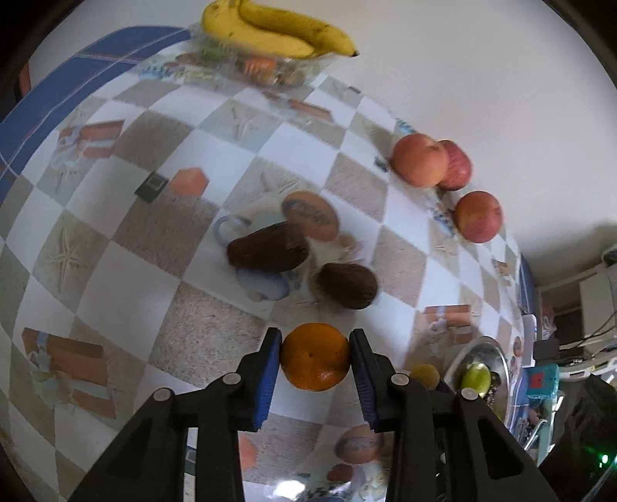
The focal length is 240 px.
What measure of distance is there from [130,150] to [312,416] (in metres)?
0.265

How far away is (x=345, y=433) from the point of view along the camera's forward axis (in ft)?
0.517

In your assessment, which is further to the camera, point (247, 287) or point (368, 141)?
point (368, 141)

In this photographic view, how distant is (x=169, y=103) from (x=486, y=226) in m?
0.415

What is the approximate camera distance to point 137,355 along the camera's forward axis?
115 mm

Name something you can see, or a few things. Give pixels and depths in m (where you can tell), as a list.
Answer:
- bowl [455,366]: 0.182 m
- tablecloth [96,293]
- bananas [272,36]
- apples [443,181]
- orange [314,356]: 0.102 m

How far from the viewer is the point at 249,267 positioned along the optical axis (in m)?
0.153

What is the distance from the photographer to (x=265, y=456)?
12.9cm

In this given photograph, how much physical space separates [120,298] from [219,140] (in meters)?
0.153

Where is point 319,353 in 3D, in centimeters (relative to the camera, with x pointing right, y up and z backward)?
(0.3, -3.7, -10.3)

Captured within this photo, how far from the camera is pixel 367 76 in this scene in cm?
27.5

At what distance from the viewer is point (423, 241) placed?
243 mm

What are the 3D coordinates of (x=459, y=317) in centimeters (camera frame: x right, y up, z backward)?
(17.6, -5.5, -24.2)

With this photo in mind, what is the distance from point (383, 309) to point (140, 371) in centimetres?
19.8

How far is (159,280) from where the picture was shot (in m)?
0.135

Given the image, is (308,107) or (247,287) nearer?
(247,287)

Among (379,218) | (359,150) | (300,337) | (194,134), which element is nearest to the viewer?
(300,337)

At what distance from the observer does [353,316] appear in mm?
189
